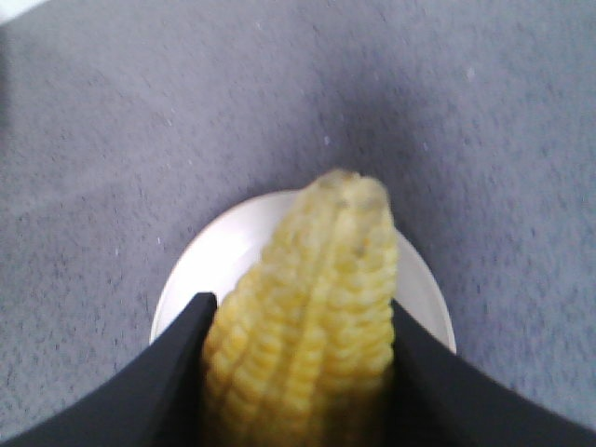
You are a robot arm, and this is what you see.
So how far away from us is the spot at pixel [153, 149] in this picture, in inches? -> Around 15.8 in.
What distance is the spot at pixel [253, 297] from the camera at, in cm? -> Around 8.9 cm.
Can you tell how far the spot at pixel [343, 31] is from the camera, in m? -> Around 0.373 m.
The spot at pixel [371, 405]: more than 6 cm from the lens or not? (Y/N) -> Y.
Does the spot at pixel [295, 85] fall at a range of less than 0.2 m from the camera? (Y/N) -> N.
